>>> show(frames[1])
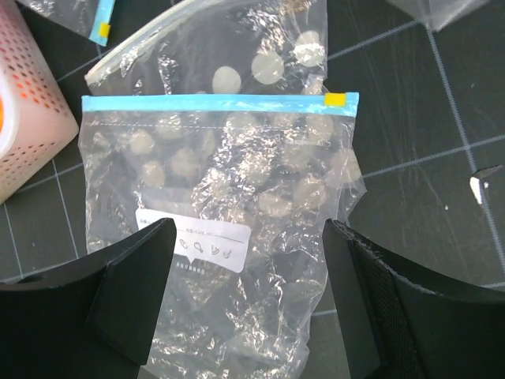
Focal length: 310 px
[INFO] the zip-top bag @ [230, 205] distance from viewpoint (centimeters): 28
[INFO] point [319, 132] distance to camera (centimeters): 25
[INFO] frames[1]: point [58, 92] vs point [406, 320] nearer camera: point [406, 320]
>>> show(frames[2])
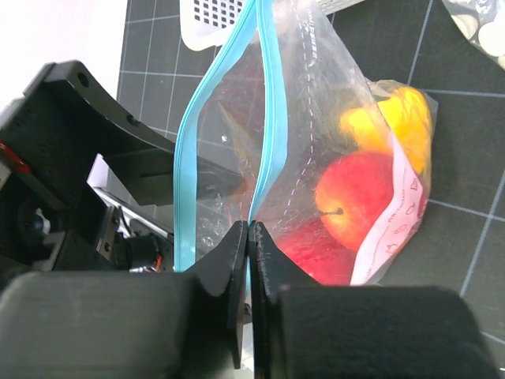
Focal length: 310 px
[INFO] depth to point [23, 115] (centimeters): 14
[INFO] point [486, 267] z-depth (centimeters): 29
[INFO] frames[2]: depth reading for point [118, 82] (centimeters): 73
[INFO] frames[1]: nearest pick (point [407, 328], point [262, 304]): point [407, 328]
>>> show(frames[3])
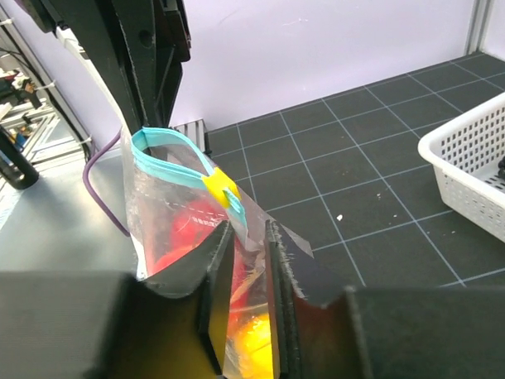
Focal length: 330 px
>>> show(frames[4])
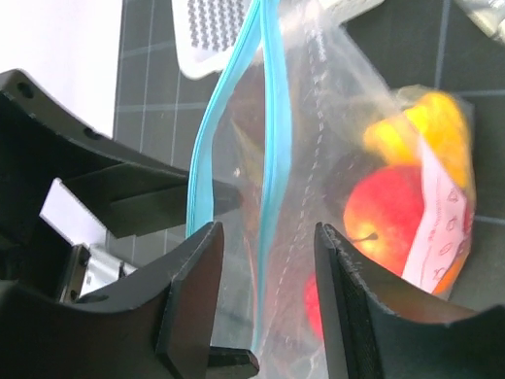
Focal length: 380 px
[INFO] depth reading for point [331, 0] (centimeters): 31
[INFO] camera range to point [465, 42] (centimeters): 33
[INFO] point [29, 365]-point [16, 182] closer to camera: point [29, 365]
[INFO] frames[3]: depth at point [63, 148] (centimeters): 90
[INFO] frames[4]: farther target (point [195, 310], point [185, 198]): point [185, 198]
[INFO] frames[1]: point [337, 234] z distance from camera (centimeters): 13
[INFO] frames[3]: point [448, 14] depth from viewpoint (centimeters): 76
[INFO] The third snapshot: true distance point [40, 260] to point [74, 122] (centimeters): 36
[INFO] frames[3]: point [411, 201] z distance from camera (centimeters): 49
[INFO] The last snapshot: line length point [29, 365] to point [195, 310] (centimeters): 6
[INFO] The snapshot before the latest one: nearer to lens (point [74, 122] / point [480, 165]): point [480, 165]
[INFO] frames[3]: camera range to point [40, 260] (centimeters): 60
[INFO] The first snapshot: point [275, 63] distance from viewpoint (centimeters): 27
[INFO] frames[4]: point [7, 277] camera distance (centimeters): 17
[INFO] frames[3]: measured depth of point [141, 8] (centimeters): 17
